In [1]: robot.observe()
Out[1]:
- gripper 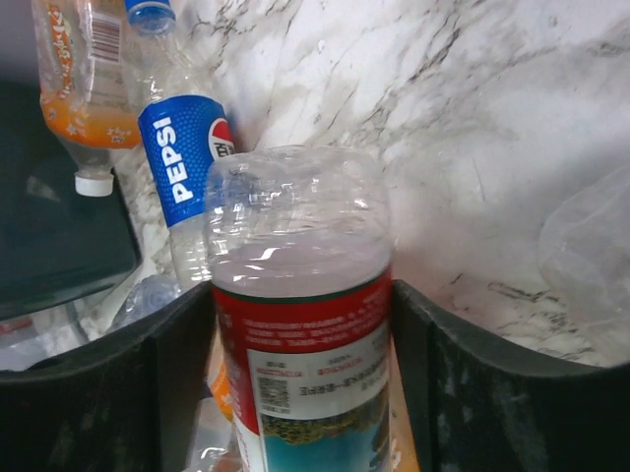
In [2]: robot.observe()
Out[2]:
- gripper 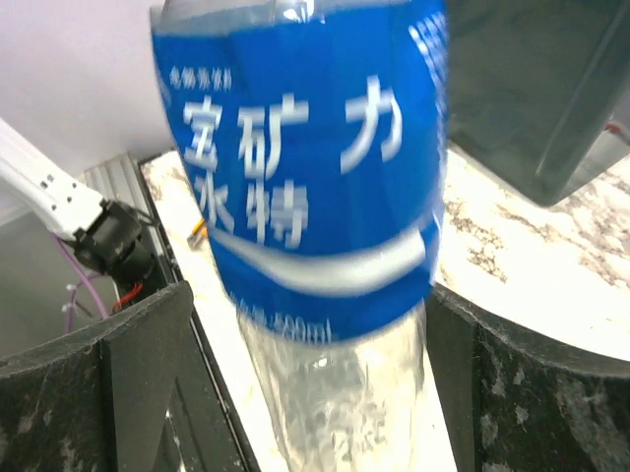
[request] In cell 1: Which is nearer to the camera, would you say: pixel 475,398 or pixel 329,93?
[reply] Pixel 475,398.
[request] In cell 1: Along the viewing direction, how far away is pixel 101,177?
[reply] Close to 13.9 inches.
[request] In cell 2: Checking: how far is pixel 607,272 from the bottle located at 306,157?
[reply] Somewhere around 22.3 inches.
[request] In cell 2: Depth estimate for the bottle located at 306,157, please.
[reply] Maybe 2.8 inches.
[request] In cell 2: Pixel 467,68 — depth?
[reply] About 20.3 inches from the camera.
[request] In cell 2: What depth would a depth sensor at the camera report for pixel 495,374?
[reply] Around 3.3 inches.
